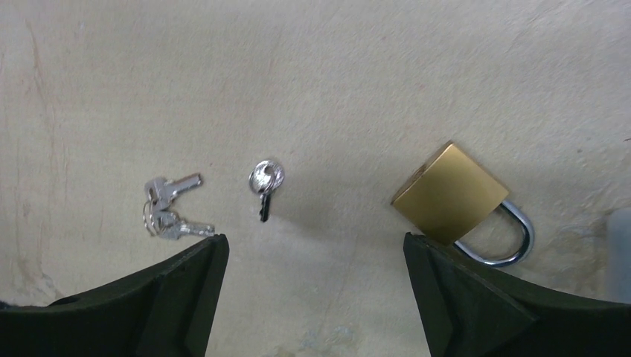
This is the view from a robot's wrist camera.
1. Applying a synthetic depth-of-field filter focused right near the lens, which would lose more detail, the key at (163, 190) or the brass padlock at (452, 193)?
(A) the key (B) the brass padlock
A
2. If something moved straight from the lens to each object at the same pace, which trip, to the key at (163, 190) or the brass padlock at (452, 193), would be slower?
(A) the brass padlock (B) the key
B
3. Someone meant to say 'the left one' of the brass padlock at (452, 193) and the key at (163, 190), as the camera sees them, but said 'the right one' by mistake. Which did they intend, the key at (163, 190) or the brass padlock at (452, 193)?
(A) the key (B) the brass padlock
A
